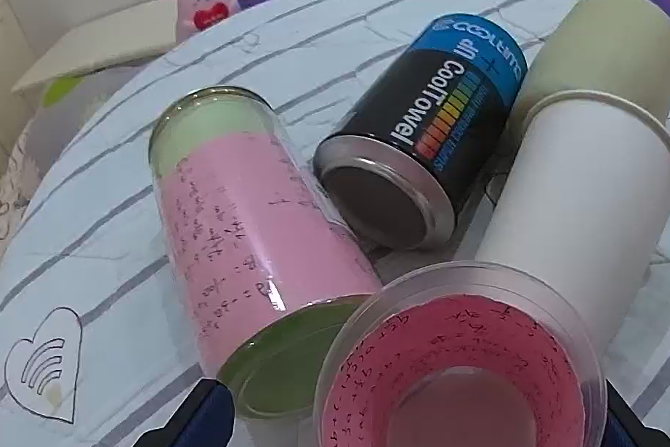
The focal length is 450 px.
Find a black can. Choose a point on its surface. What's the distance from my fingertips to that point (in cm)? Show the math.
Where the fingertips would meet: pixel (401, 375), depth ≈ 13.1 cm
Black can: pixel (408, 152), depth ≈ 15.2 cm
Ahead = object depth - fingertip depth = 15.2 - 13.1 = 2.1 cm
Right of the fingertips ≈ 0.3 cm
Down from the fingertips ≈ -7.1 cm
Distance = √(ahead² + right² + down²) = √(2.1² + 0.3² + (-7.1)²) = 7.4 cm
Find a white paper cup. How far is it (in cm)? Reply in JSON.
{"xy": [594, 185], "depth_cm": 13.3}
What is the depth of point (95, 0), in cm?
113.0
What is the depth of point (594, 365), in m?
0.094
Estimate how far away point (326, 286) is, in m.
0.119
